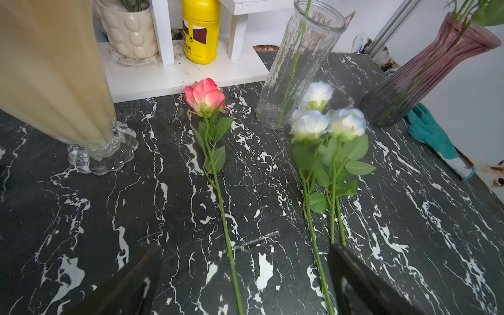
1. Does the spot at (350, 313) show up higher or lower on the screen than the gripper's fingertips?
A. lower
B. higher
A
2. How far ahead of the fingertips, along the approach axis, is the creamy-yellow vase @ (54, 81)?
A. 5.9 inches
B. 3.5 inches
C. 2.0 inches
B
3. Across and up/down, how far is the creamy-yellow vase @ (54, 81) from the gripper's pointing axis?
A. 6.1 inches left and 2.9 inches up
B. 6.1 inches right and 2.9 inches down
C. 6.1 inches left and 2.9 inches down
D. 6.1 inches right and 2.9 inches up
A
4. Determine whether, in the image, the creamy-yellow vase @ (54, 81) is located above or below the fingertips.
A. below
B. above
B
